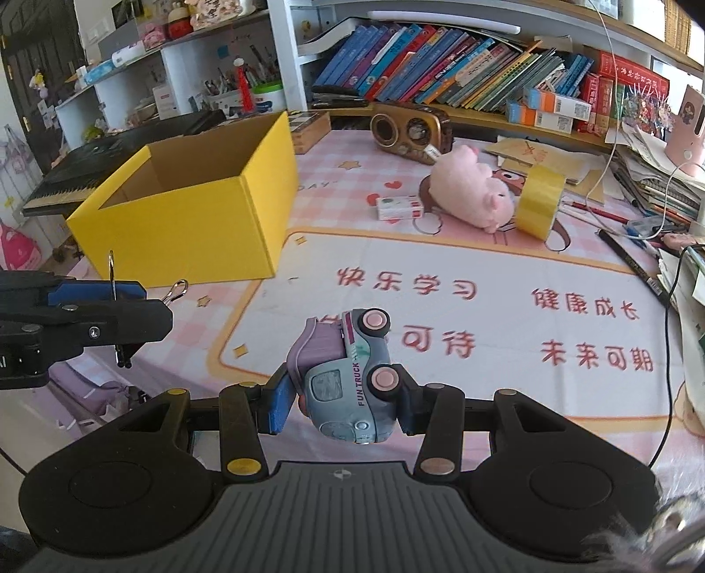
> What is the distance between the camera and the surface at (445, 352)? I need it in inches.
10.1
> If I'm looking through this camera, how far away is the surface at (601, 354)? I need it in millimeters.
227
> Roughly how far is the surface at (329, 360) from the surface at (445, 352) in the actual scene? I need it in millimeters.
161
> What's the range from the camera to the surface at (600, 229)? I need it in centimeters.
33.2
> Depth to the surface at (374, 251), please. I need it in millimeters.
352
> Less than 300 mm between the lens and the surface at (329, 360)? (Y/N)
Y
